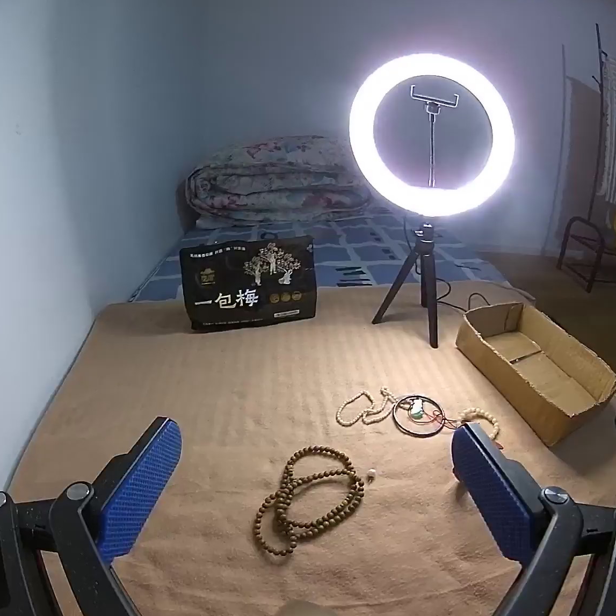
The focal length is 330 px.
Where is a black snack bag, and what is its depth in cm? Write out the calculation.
Pixel: (262, 281)
Edge pixels: (183, 289), (314, 276)
Apparent size = sqrt((314 - 183)^2 + (289 - 276)^2) = 132 px
True size ≈ 23.2 cm
Distance = focal length * true size / apparent size = 330 * 23.2 / 132 = 58.0 cm
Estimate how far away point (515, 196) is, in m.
1.659
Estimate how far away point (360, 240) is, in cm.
102.8
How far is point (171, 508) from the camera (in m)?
0.297
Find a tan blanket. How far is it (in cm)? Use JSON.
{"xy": [414, 570], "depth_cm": 23.9}
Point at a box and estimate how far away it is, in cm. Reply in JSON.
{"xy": [549, 376], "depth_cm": 44.1}
